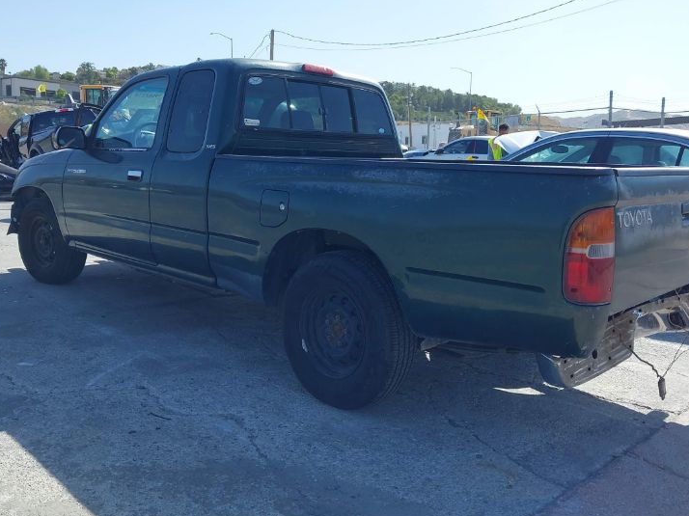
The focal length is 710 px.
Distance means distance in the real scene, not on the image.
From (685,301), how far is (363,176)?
2.01 metres

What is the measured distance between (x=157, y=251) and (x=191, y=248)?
467 millimetres

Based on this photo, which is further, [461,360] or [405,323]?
[461,360]

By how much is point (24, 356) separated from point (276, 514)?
273 centimetres

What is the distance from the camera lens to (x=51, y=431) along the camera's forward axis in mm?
3759

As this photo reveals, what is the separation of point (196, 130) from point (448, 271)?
239 cm

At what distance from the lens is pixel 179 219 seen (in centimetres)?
497

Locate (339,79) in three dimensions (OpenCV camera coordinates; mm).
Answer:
(-43, -1450, 5696)

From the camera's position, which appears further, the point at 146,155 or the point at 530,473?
the point at 146,155

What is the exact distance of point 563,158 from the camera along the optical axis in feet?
23.7

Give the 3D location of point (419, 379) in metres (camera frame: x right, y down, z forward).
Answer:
(0.50, 0.82, 4.77)

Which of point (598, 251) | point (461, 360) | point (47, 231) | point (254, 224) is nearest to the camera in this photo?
point (598, 251)

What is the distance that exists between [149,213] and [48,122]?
535 inches

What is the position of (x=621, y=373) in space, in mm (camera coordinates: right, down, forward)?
(1964, 819, 5033)

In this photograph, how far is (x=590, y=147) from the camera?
703 cm

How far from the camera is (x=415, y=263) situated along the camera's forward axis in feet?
11.8

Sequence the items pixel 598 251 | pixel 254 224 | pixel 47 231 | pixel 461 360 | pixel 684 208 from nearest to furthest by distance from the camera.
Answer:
pixel 598 251, pixel 684 208, pixel 254 224, pixel 461 360, pixel 47 231

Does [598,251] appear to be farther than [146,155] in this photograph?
No

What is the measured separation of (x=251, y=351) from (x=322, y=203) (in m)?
1.69

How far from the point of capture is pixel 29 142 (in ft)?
55.6

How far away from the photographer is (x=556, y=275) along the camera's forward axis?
10.2ft

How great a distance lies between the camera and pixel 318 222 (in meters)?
4.03

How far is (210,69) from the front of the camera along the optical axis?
504 cm
